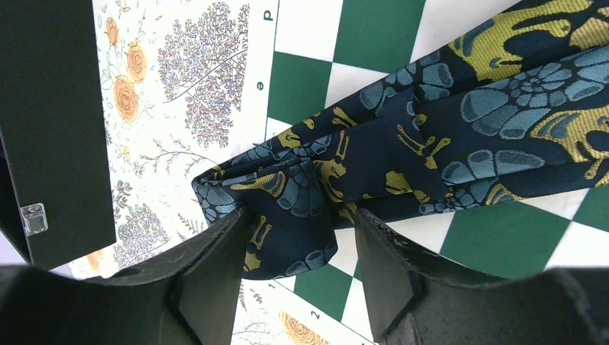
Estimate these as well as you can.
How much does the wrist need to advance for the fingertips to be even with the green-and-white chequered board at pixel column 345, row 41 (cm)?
5.9 cm.

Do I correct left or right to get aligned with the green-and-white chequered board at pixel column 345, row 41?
Right.

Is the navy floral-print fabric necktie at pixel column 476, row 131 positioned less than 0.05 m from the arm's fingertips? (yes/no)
No.

